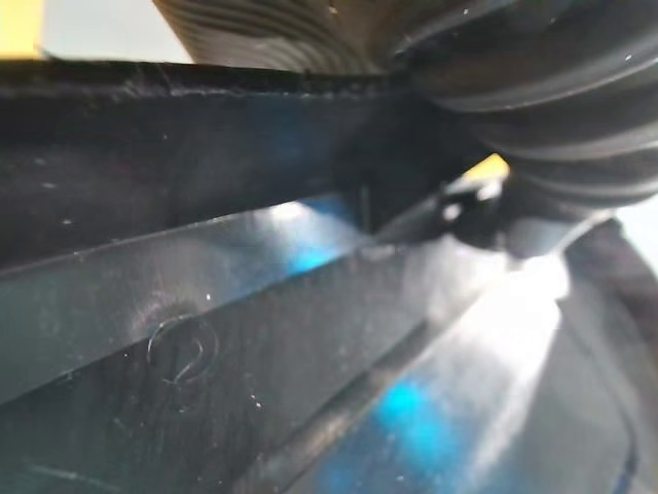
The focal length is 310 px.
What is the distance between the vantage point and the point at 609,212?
0.214ft

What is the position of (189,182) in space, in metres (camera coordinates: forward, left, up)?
(0.062, 0.030, 0.014)

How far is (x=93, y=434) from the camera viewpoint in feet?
0.193

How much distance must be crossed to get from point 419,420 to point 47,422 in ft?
0.286

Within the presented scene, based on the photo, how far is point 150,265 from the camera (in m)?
0.069

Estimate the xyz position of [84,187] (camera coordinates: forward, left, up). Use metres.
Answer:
(0.052, 0.043, 0.011)

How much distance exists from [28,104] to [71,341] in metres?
0.046

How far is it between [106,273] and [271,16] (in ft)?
0.242

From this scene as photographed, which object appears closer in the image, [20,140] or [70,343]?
[20,140]

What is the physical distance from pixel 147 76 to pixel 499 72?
0.048 m

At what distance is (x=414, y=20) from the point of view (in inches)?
2.02

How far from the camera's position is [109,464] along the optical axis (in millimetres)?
59

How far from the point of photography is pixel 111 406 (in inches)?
2.41

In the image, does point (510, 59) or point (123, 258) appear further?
point (123, 258)

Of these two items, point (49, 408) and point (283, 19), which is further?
point (283, 19)

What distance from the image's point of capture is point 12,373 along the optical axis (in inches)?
2.15

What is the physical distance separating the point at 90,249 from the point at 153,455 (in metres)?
0.044

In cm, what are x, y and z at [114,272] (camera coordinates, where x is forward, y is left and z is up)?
(6.6, 4.8, -0.4)

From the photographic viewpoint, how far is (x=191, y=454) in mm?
66

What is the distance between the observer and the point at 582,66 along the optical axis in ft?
0.127
